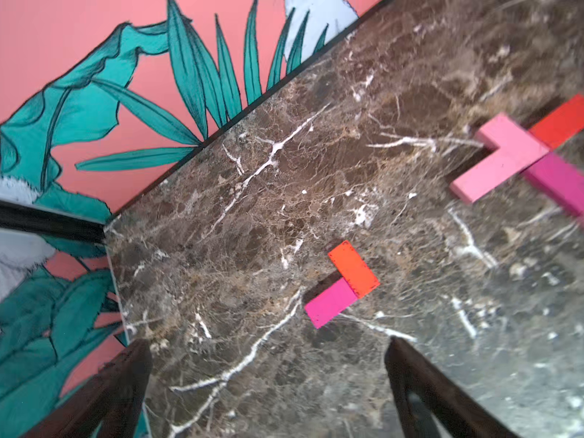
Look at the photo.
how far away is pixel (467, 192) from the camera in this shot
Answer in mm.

298 millimetres.

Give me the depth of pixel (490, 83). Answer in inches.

13.1 inches.

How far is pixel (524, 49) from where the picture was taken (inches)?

13.1 inches.

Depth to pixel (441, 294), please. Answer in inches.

11.6 inches.

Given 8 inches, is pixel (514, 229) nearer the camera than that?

No.

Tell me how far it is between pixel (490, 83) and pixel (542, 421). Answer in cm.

34.4 centimetres.

